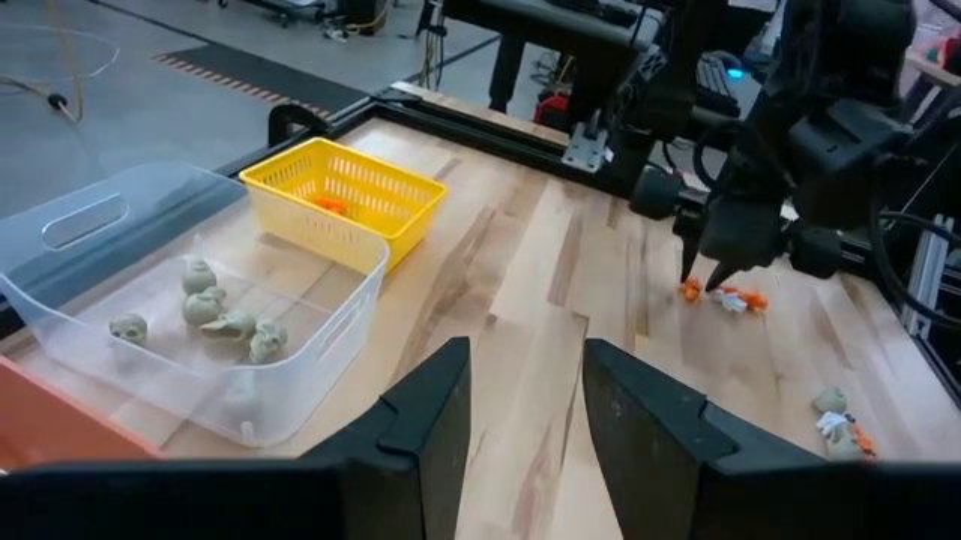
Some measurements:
Laterally, the yellow bin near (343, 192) lies away from the gripper tips by 15.8 cm left.
Ignoring sideways offset, the yellow bin is ahead of the fingertips along the gripper's axis by 40.4 cm.
